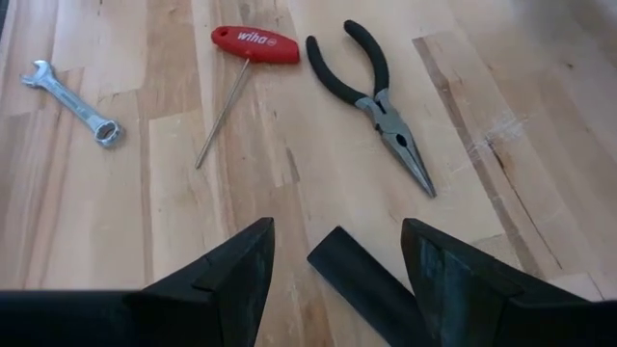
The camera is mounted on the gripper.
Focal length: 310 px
Question: Depth estimate for the point at (x=282, y=222), please. Roughly is fine. Reply in plain English.
Answer: The point at (x=282, y=222) lies at roughly 8 inches from the camera.

Question: I'm checking: the point at (x=416, y=307) further than 3.2 inches from the camera?
Answer: yes

Question: what is distance of the point at (x=290, y=146) to the camera
Roughly is fine. Reply in plain English.
Answer: From the viewpoint of this photo, the point at (x=290, y=146) is 9 inches away.

Question: Which sits closer to the camera, the point at (x=180, y=224) or the point at (x=392, y=77), in this frame? Reply in plain English.
Answer: Looking at the point at (x=180, y=224) and the point at (x=392, y=77), the camera sits closer to the point at (x=180, y=224).

Question: Depth of the point at (x=95, y=178) from the viewer? Roughly is fine. Reply in plain English.
Answer: The distance between the lens and the point at (x=95, y=178) is 9 inches.

Question: does the camera sit more than 20 inches from the point at (x=345, y=227)
Answer: no

